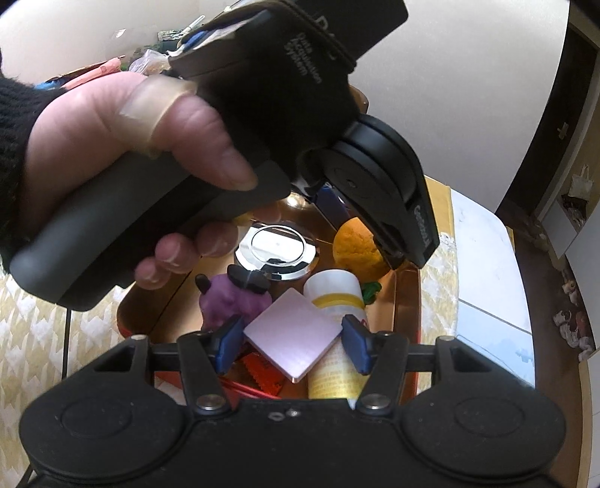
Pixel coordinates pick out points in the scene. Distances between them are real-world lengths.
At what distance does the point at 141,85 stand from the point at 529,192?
3173mm

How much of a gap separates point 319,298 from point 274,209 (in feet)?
0.25

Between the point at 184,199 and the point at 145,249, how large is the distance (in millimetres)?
25

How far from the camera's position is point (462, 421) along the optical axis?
0.04 m

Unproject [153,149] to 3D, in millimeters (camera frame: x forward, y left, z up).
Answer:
(75, 44, 33)

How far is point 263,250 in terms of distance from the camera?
0.777ft

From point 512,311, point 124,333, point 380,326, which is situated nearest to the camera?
point 124,333

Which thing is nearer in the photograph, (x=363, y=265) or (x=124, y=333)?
(x=124, y=333)

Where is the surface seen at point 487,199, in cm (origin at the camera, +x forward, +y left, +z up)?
(102.3, -87.3, 25.9)

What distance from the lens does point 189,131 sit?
0.240 feet

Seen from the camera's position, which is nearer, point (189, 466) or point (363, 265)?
point (189, 466)

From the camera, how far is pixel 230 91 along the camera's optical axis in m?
0.08

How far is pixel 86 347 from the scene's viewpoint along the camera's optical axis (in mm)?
178

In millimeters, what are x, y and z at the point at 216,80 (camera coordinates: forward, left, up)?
(77, 26, 58)

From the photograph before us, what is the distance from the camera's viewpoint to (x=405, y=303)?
0.22m

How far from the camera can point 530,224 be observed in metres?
1.96

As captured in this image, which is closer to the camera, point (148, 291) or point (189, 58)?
point (189, 58)

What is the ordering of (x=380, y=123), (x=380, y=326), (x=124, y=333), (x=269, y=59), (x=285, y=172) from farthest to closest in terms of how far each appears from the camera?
(x=380, y=326), (x=124, y=333), (x=285, y=172), (x=380, y=123), (x=269, y=59)

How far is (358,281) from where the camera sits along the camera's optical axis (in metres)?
0.21

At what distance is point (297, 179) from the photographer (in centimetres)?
12.2

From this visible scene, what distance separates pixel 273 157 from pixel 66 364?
8.97 inches

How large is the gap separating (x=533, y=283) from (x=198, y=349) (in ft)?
7.32

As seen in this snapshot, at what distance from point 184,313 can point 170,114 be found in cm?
17.8
